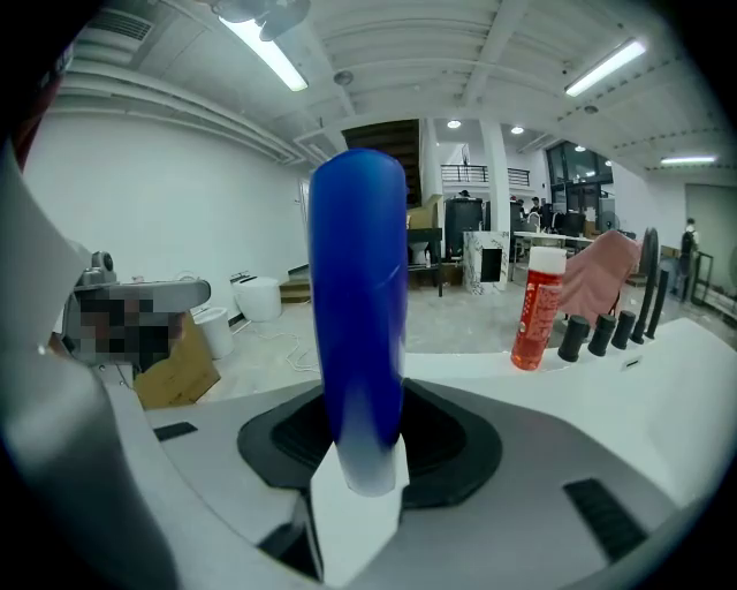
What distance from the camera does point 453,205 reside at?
239.8 cm

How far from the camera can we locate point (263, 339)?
5.140 ft

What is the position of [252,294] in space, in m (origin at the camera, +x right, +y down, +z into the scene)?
(-1.416, 0.045, 1.863)

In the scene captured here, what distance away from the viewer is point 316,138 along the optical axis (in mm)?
2422

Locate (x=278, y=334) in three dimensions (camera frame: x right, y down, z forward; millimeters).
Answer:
(-946, 454, 1635)

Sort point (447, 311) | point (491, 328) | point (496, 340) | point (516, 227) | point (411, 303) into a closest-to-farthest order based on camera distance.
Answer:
1. point (496, 340)
2. point (491, 328)
3. point (447, 311)
4. point (411, 303)
5. point (516, 227)

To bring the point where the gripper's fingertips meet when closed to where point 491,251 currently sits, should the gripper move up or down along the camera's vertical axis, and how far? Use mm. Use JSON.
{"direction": "up", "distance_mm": 540}

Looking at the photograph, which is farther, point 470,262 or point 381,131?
point 381,131

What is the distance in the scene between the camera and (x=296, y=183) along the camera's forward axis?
3.381 meters

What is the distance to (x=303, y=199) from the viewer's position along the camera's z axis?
3.675 m

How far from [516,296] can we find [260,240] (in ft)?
12.587

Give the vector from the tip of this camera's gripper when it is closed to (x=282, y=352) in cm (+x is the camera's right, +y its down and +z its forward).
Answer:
(-74.4, 47.5, 124.9)

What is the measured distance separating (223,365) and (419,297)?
2.252 meters

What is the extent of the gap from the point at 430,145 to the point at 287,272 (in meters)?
3.403

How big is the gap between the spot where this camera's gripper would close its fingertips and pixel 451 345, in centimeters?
135.1

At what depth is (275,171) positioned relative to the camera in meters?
2.669

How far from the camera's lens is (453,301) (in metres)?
1.979

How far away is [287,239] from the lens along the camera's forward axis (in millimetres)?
3178

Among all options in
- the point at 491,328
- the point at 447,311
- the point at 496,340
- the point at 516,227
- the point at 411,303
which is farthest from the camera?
the point at 516,227

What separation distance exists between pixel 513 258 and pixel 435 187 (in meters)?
1.749

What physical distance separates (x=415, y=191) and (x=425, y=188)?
26.38 inches

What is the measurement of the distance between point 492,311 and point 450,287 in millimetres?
862

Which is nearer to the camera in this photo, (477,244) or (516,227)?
(477,244)

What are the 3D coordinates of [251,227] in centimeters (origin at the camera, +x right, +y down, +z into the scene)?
(-181.8, -96.9, 227.7)

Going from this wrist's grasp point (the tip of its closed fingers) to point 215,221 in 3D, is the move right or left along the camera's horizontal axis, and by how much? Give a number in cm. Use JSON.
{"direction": "left", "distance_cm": 192.9}

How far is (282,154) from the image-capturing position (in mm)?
2540

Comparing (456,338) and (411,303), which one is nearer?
(456,338)
